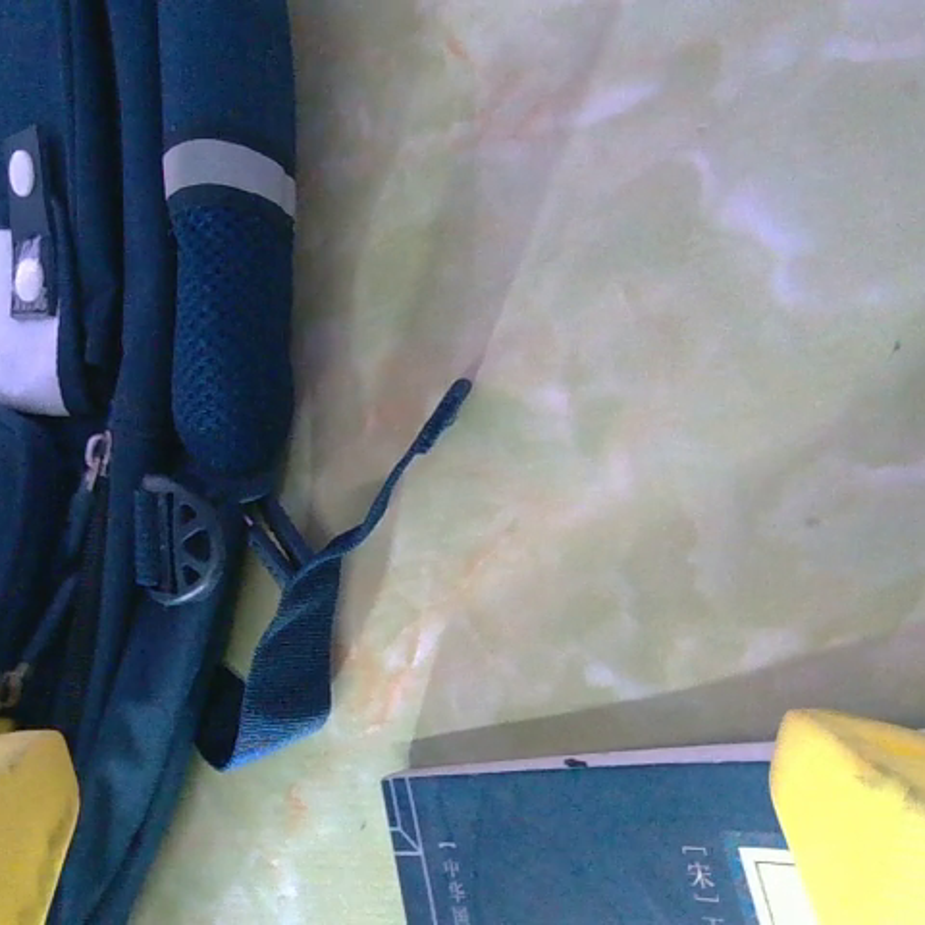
If this photo were printed on thin paper and viewed from the front, which side would the navy strap located at (257, 713) be on, left or right?
left
Someone sharing the camera's viewpoint is told to glance toward the navy strap located at (257, 713). With 12 o'clock straight ahead, should they glance nearer 3 o'clock or 9 o'clock?
9 o'clock
